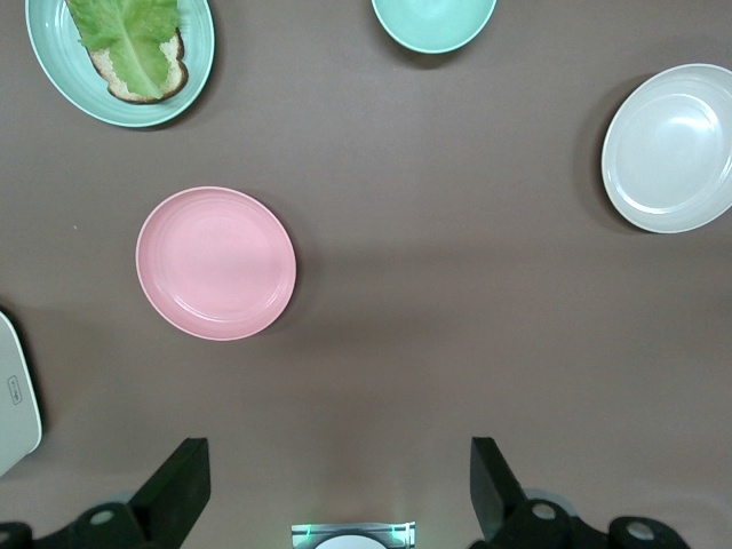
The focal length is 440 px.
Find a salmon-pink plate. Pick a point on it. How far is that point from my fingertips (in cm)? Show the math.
Where the fingertips would meet: pixel (341, 447), depth ≈ 16.4 cm
Salmon-pink plate: pixel (215, 263), depth ≈ 57.2 cm
Forward = object depth − fingertip depth = 57.2 − 16.4 = 40.8 cm
Right of the fingertips ≈ -18.9 cm
Down from the fingertips ≈ -8.3 cm
Distance = √(forward² + right² + down²) = √(40.8² + (-18.9)² + (-8.3)²) = 45.7 cm
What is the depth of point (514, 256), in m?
0.581
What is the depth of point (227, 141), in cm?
53.6
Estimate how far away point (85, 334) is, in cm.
59.5
